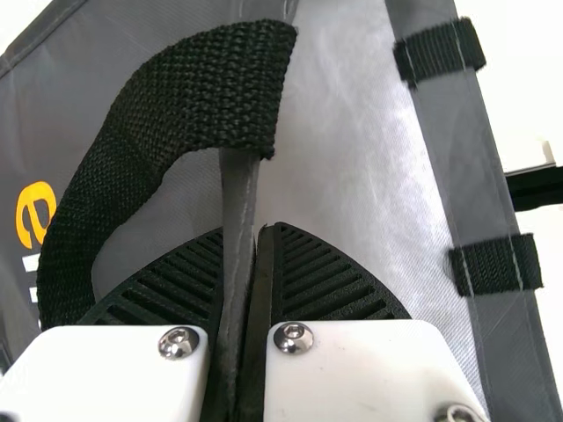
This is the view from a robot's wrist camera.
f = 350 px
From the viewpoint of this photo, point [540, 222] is 0.31 metres away.
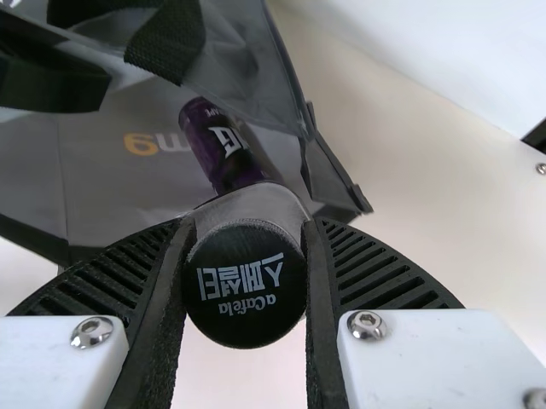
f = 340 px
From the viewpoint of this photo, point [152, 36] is 0.16 metres away.
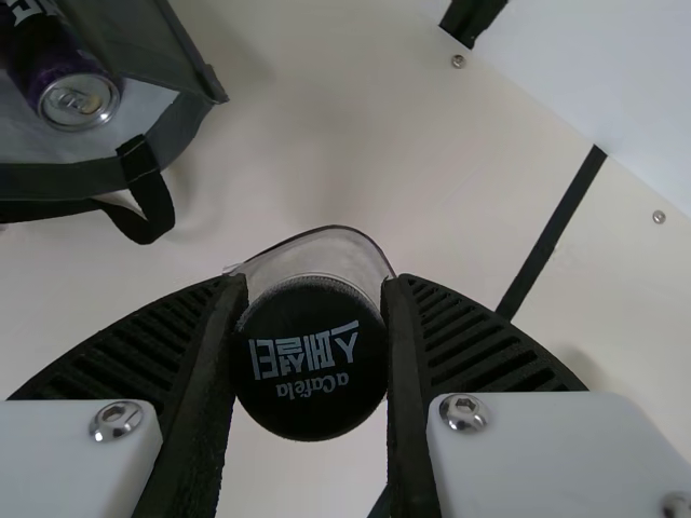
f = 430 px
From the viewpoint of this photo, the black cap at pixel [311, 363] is 0.10 metres away.
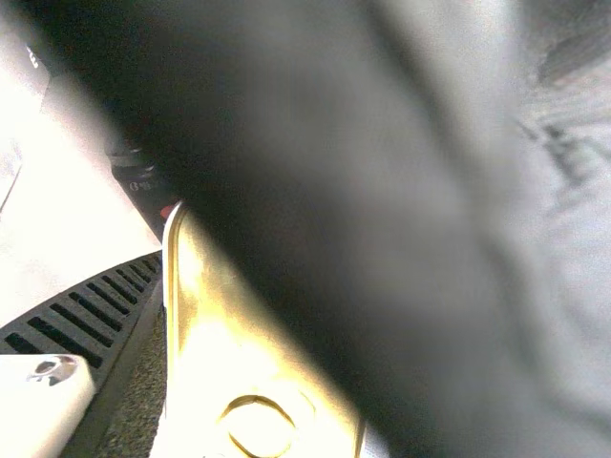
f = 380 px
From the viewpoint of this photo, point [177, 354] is 0.10 metres away.
